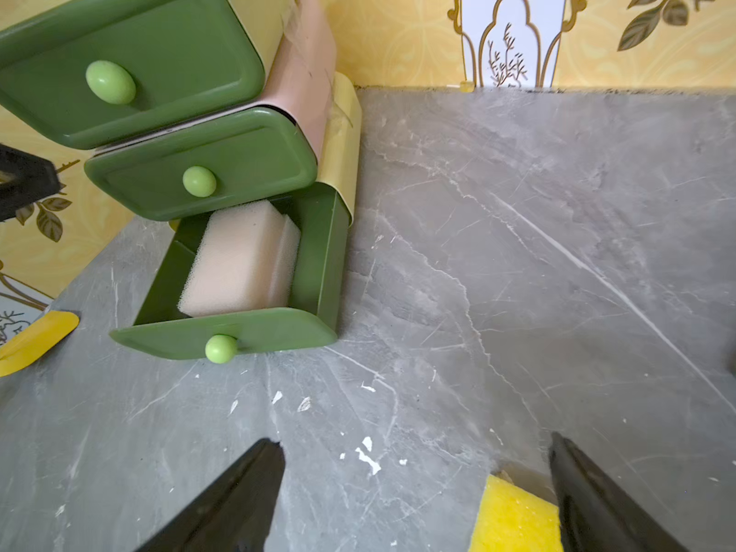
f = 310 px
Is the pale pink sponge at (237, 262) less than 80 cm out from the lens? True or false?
true

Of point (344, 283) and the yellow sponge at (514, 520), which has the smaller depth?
the yellow sponge at (514, 520)

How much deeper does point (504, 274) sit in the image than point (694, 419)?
roughly 9.7 cm

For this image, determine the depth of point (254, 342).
roughly 29.5 cm

